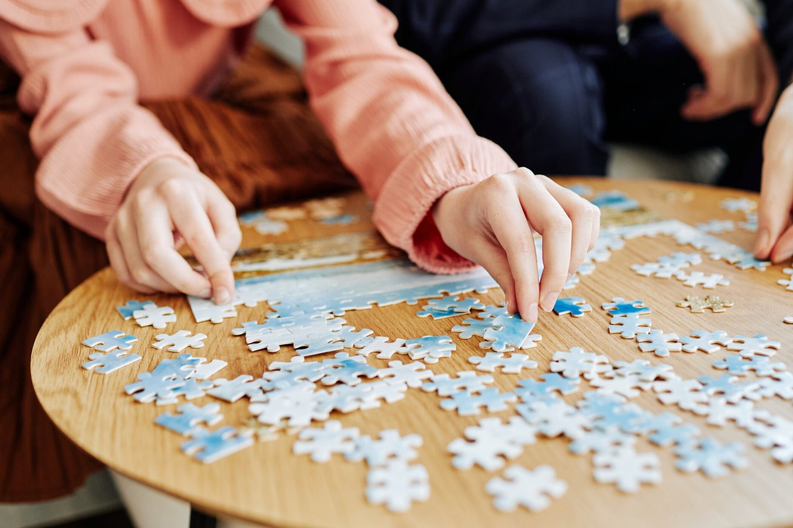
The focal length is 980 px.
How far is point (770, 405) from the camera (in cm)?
51.9
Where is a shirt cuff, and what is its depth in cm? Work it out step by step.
Position in the image: (100, 181)
Endpoints: (48, 206), (179, 146)
Size in pixels = √((179 - 48)² + (206 - 146)²) = 144 px
True size ≈ 10.5 cm
Distance = focal length × true size / size in pixels = 980 × 10.5 / 144 = 71.5 cm
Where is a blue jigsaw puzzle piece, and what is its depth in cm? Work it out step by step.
Position in the image: (215, 443)
Endpoints: (181, 447), (251, 439)
Size in pixels = √((251 - 181)² + (447 - 439)²) = 70 px
True size ≈ 3.6 cm
Distance = focal length × true size / size in pixels = 980 × 3.6 / 70 = 50.4 cm
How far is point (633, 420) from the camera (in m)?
0.507
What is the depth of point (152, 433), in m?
0.508
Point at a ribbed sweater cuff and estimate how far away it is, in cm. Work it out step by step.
Position in the image: (426, 192)
Endpoints: (400, 247), (473, 136)
Size in pixels = √((473 - 400)² + (247 - 136)²) = 133 px
True size ≈ 9.4 cm
Distance = focal length × true size / size in pixels = 980 × 9.4 / 133 = 69.3 cm
